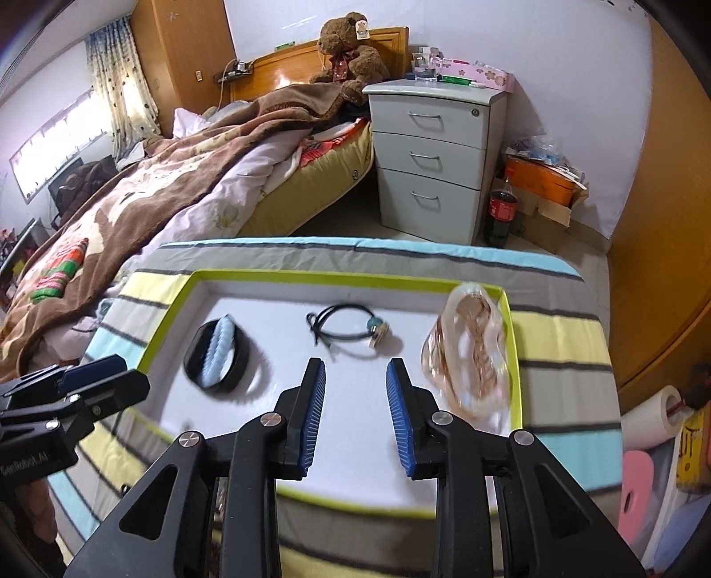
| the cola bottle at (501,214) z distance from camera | 0.827 metres |
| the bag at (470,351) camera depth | 0.153 metres |
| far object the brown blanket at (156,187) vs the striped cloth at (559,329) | the brown blanket |
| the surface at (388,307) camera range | 0.218 metres |
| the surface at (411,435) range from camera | 0.072 metres |
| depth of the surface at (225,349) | 0.178 metres |
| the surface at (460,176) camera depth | 0.752 metres |
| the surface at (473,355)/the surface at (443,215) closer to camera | the surface at (473,355) |
